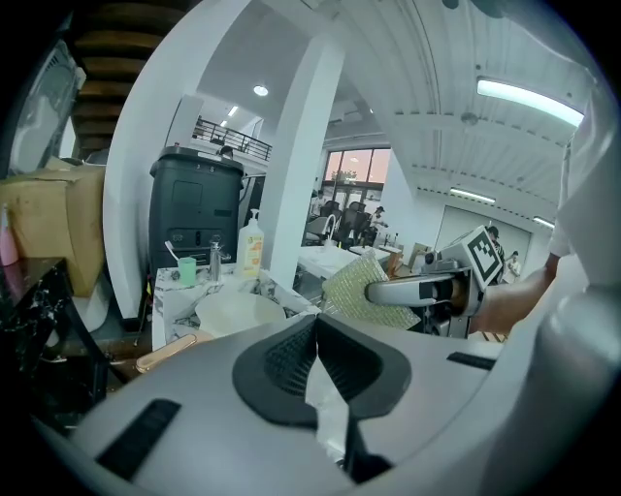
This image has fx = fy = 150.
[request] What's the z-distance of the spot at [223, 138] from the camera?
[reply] 164.3 inches
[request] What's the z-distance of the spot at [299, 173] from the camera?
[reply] 30.7 inches
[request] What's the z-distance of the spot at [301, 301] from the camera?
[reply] 19.5 inches
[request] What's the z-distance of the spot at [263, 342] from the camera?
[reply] 2.6 inches
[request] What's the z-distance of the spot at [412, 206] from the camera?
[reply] 190.7 inches
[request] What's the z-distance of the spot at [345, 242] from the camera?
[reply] 104.9 inches
